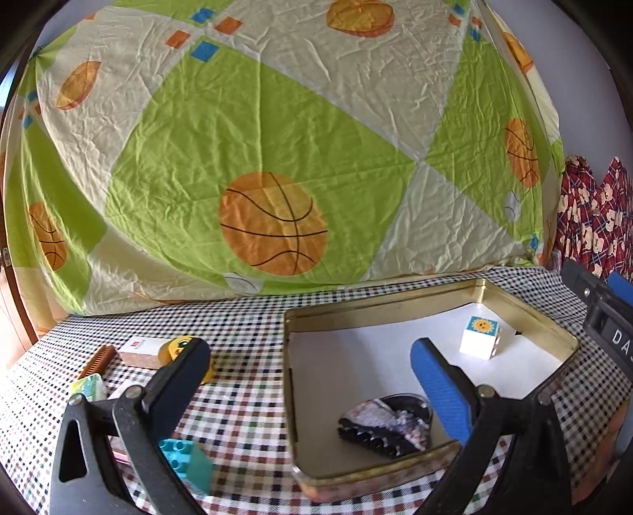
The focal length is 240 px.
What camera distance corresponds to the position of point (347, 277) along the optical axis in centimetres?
39.3

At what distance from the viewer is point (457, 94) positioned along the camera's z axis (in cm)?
29.3

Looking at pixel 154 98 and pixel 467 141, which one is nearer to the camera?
pixel 154 98

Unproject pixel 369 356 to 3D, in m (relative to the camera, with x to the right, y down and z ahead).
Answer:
(0.066, 0.093, 0.247)

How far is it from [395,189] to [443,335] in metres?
0.225

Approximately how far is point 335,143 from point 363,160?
0.049m

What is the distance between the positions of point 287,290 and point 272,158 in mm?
219

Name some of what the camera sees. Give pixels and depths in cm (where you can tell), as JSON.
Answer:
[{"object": "pale box", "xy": [139, 351], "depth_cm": 23.9}, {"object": "turquoise building brick", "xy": [186, 462], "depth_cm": 10.4}, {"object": "checkered cloth", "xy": [245, 325], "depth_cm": 33.9}, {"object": "yellow smiley toy", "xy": [178, 347]}, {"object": "shallow metal tin", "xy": [526, 309]}, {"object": "brown comb", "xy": [97, 361]}]

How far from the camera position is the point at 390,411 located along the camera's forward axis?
0.142 meters

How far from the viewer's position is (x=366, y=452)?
14.2 centimetres

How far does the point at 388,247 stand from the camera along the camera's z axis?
375 millimetres

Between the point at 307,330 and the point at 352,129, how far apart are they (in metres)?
0.288

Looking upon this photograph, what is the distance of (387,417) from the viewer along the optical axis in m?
0.136

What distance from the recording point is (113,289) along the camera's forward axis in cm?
36.0

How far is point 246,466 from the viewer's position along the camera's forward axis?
137mm

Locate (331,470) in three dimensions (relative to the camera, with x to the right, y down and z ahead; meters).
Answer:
(0.016, 0.144, 0.131)

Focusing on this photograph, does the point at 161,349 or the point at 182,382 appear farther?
the point at 161,349

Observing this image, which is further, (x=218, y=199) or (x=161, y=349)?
(x=218, y=199)
